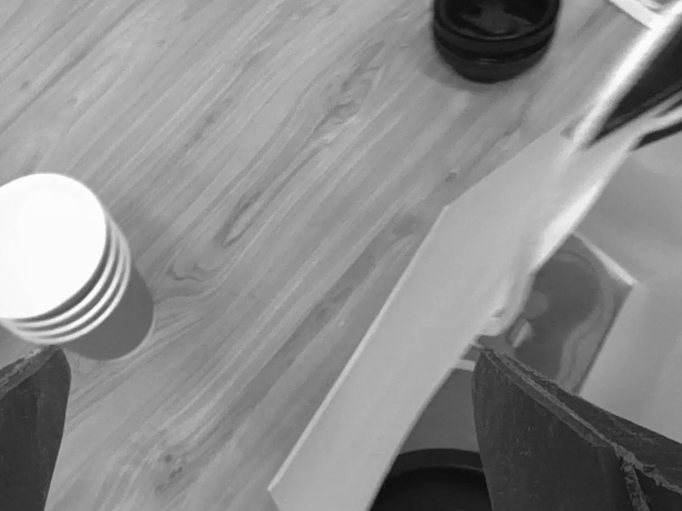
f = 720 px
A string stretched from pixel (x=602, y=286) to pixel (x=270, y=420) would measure 218 mm.
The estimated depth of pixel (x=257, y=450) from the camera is 458 mm.
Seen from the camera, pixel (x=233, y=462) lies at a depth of 456 mm.
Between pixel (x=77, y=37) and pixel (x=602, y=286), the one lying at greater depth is pixel (x=77, y=37).
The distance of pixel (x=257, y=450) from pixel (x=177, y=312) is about 115 mm.
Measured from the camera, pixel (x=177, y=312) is 503 mm away.
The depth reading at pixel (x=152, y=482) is 455 mm.
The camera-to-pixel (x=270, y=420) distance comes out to 466 mm.
